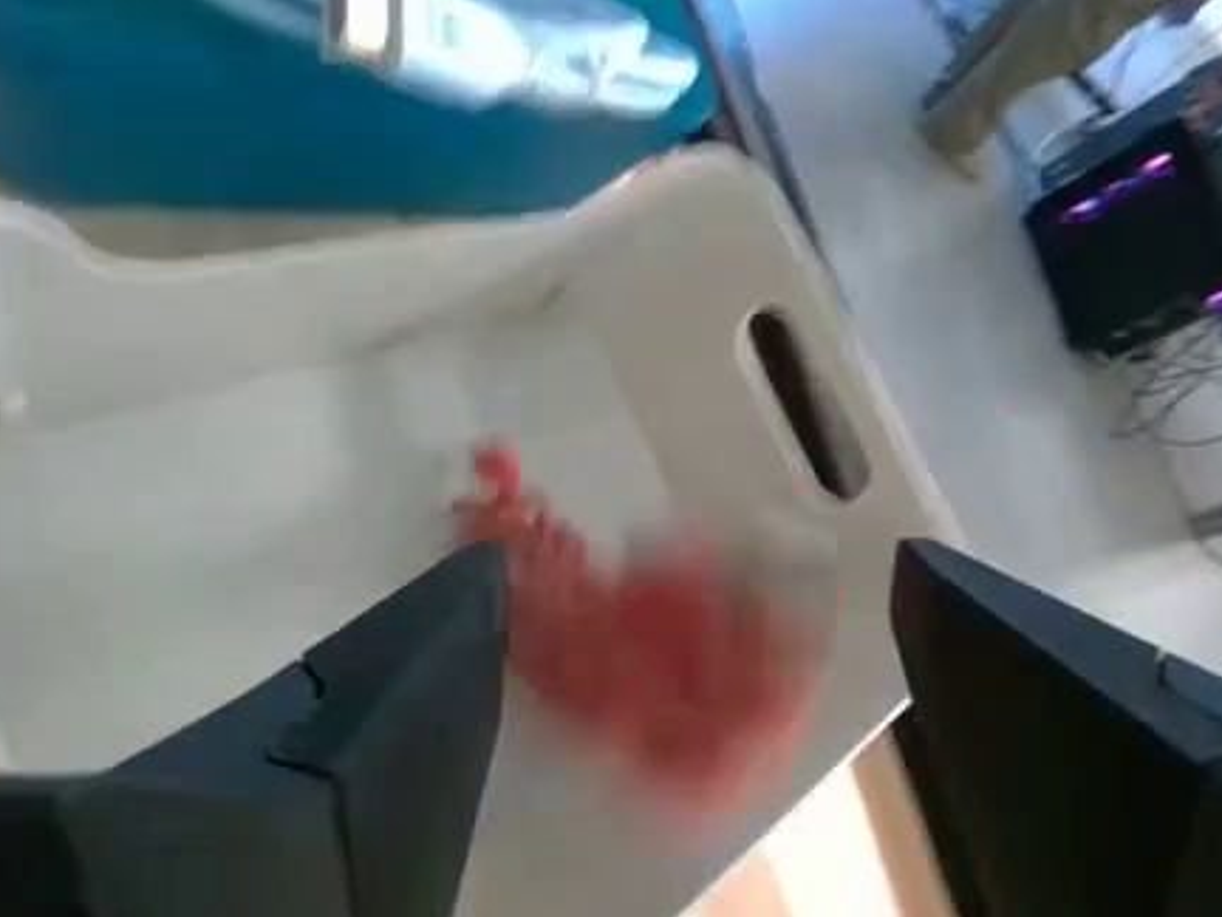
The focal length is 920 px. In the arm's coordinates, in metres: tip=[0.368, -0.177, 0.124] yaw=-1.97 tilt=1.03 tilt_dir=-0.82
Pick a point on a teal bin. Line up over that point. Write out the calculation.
Teal bin: pixel (137, 103)
Spot straight below the gripper: (353, 750)
Gap right in the picture ≈ -0.079 m
Gap up in the picture ≈ 0.102 m
Picture right, in the arm's axes = (cos(yaw), sin(yaw)) = (cos(-1.97), sin(-1.97)) = (-0.389, -0.921)
Picture up, in the arm's axes = (-sin(yaw), cos(yaw)) = (0.921, -0.389)
Move = gap right × picture right + gap up × picture up = -0.079 × (-0.389, -0.921) + 0.102 × (0.921, -0.389) = (0.125, 0.033) m
New position = tip + move = (0.368, -0.177) + (0.125, 0.033) = (0.493, -0.144) m
Length of the move = √(0.125² + 0.033²) = 0.129 m
Lined up before moving (within 0.02 m)? 0.129 ≥ 0.02, so no
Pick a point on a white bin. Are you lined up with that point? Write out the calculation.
White bin: pixel (179, 431)
Spot straight below the gripper: (353, 750)
Gap right in the picture ≈ -0.051 m
Gap up in the picture ≈ 0.060 m
Picture right, in the arm's axes = (cos(yaw), sin(yaw)) = (cos(-1.97), sin(-1.97)) = (-0.389, -0.921)
Picture up, in the arm's axes = (-sin(yaw), cos(yaw)) = (0.921, -0.389)
Move = gap right × picture right + gap up × picture up = -0.051 × (-0.389, -0.921) + 0.060 × (0.921, -0.389) = (0.075, 0.024) m
New position = tip + move = (0.368, -0.177) + (0.075, 0.024) = (0.443, -0.153) m
Length of the move = √(0.075² + 0.024²) = 0.079 m
Lined up (within 0.02 m)? 0.079 ≥ 0.02, so no
